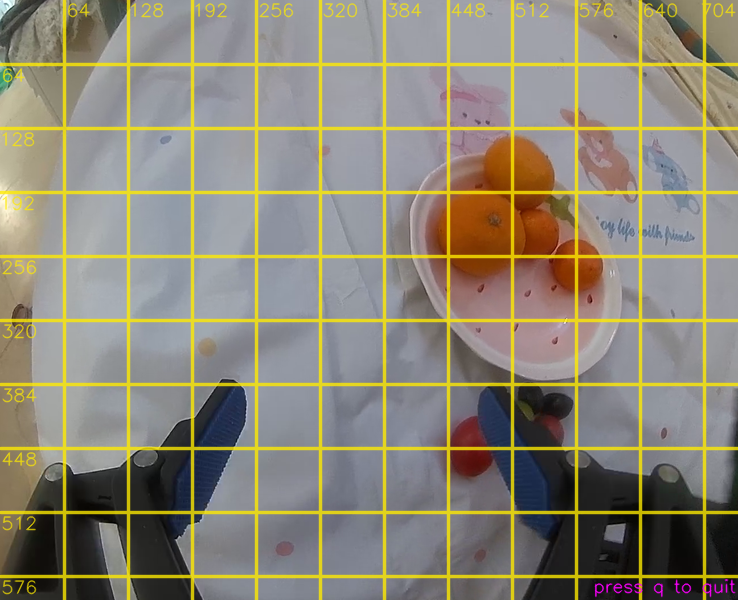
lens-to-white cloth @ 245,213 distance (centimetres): 21.6
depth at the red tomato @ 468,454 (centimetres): 19.2
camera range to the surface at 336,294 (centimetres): 21.8
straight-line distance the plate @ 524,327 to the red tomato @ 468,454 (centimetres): 10.9
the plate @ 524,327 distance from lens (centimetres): 25.0
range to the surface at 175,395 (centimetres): 17.2
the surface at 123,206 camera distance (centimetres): 19.9
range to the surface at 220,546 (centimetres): 14.5
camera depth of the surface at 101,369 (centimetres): 16.3
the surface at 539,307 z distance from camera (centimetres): 25.9
